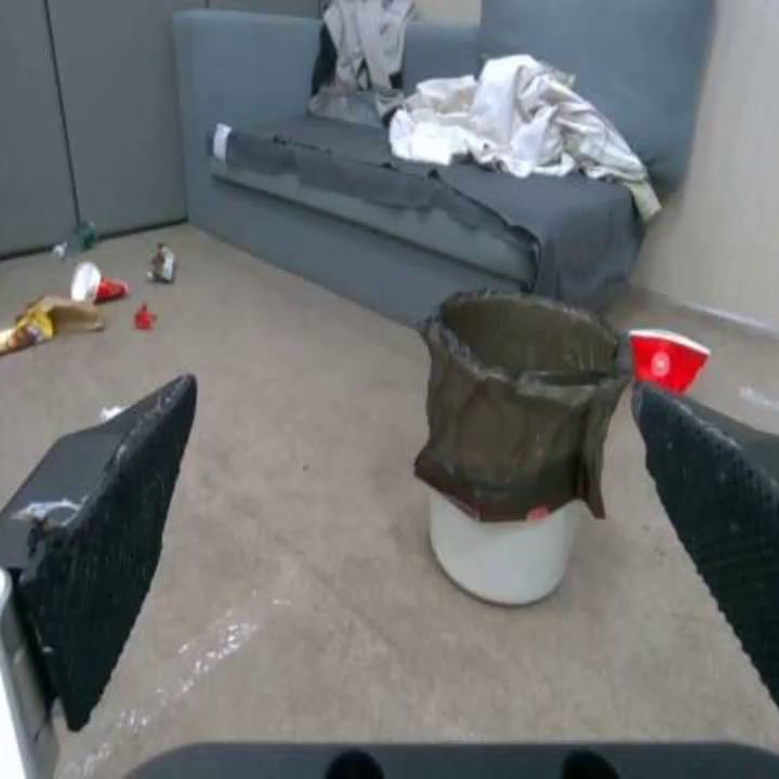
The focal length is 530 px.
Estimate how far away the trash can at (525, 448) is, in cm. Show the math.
Actual size ≈ 20.1 cm
Edge pixels: (426, 445), (603, 451)
Size in pixels = √((603 − 426)² + (451 − 445)²) = 177 px
Depth = focal length × actual size ÷ size in pixels = 530 × 20.1 ÷ 177 = 60.2 cm
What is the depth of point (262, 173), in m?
1.572
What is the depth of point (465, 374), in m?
0.573
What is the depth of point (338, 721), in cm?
54.5
